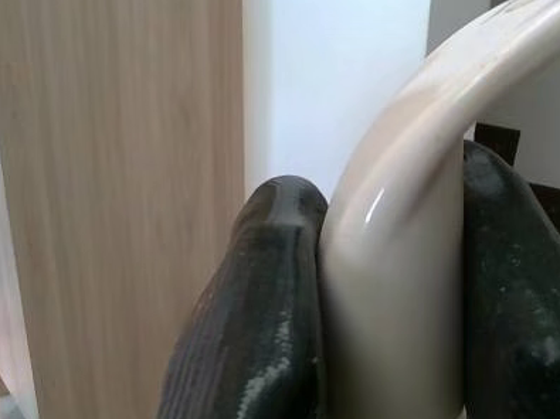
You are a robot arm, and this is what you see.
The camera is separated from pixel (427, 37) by 81.1 centimeters.
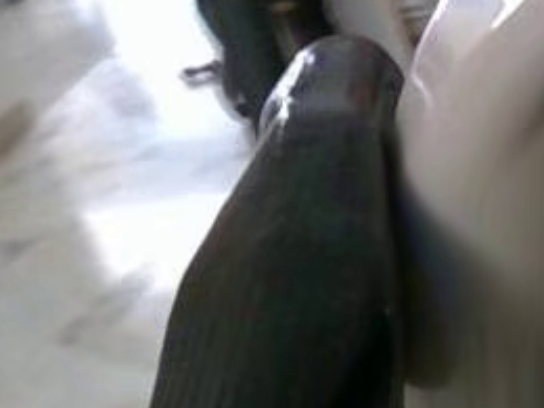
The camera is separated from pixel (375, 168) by 6.9 centimeters.
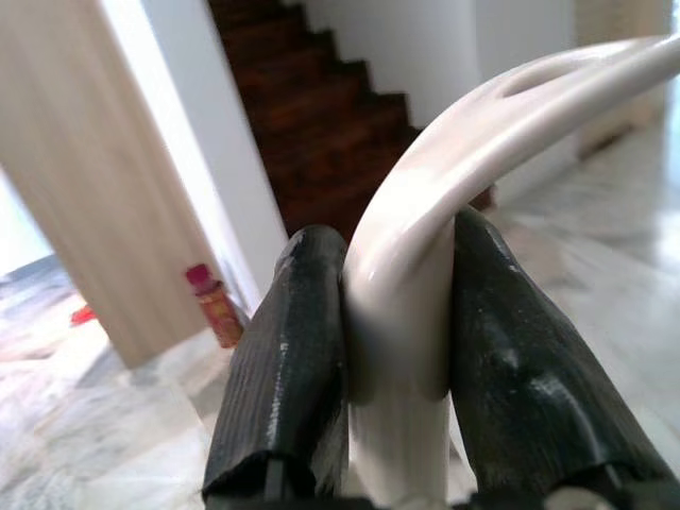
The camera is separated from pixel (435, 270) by 6.5 centimeters.
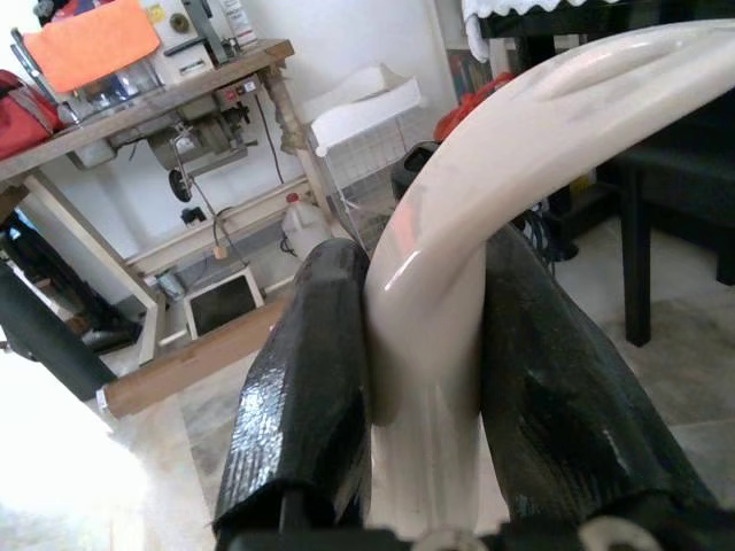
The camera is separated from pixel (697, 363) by 88.1 centimeters.
